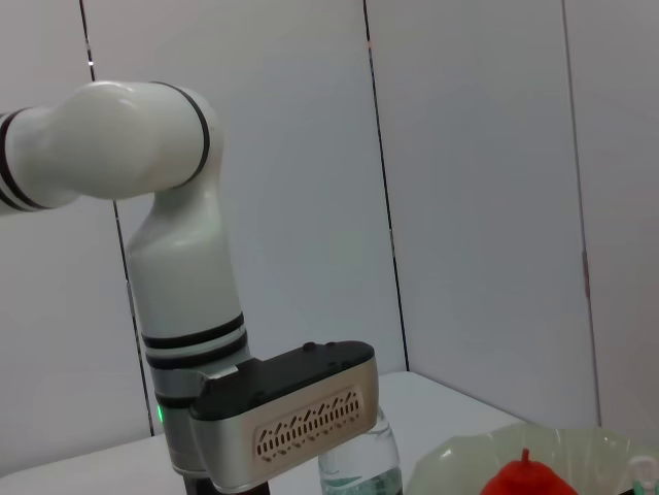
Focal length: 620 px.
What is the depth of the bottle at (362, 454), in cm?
45.0
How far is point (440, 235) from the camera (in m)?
0.86
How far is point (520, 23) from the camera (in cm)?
65.9
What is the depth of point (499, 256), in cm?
74.9
